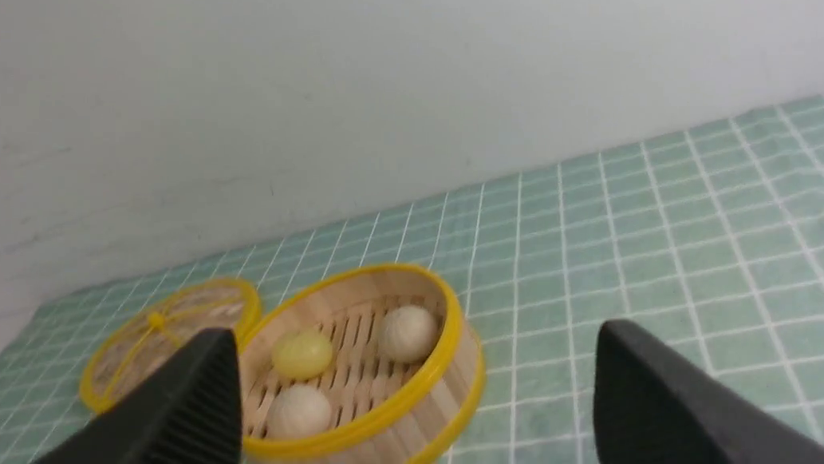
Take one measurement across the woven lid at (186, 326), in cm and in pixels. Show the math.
Real size ≈ 22.2 cm
Endpoints: (81, 383), (255, 290)
Size in pixels = √((255 − 81)² + (383 − 290)²) = 197 px
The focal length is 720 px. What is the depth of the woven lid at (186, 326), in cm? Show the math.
Depth = focal length × real size ÷ size in pixels = 720 × 22.2 ÷ 197 = 81.1 cm
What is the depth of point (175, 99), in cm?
94.4
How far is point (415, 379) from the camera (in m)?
0.53
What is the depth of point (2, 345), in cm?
110.7
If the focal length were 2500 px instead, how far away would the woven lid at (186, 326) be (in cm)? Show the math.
Depth = focal length × real size ÷ size in pixels = 2500 × 22.2 ÷ 197 = 281.7 cm
